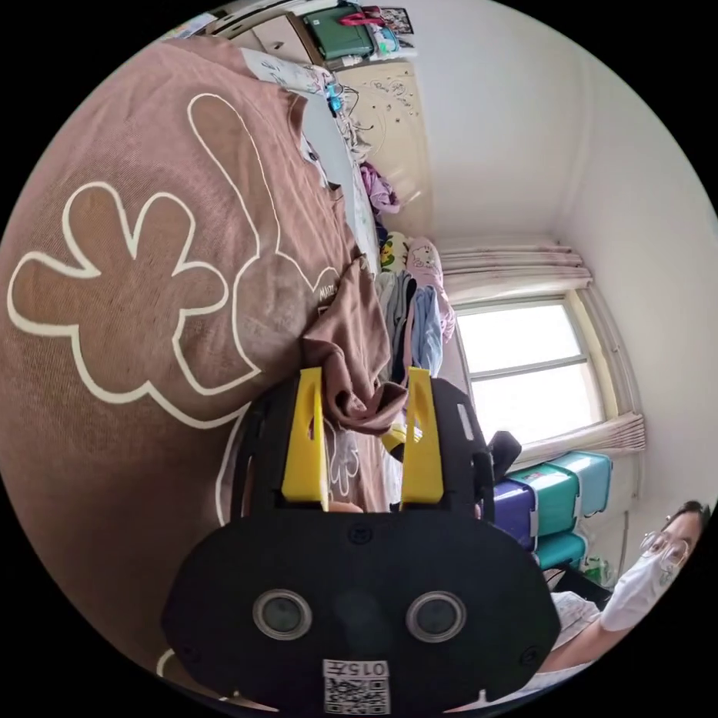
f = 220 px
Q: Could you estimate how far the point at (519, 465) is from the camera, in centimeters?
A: Somewhere near 139.7 cm.
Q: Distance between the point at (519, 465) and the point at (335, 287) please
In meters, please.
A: My estimate is 2.038 m.
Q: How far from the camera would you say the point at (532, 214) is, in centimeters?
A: Estimated at 191.2 cm.
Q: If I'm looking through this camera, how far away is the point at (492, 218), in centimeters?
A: Approximately 212.1 cm.
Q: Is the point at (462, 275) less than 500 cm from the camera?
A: Yes
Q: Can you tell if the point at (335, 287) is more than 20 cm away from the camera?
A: Yes
